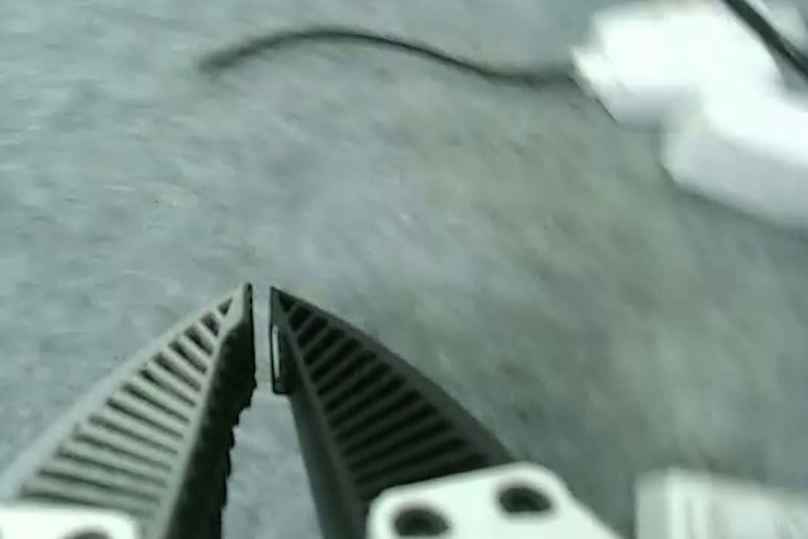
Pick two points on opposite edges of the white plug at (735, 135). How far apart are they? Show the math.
True size: about 3.7 cm
Edge pixels: (735, 89), (735, 206)
Size in the image = 206 - 89 = 117 px
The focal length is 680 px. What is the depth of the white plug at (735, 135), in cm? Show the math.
Depth = focal length * true size / size in the image = 680 * 3.7 / 117 = 21.5 cm
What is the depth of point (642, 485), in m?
0.178
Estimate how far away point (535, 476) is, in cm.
7.5
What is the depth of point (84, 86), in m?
0.227
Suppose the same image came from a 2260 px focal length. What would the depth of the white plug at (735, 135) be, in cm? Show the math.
Depth = focal length * true size / size in the image = 2260 * 3.7 / 117 = 71.5 cm
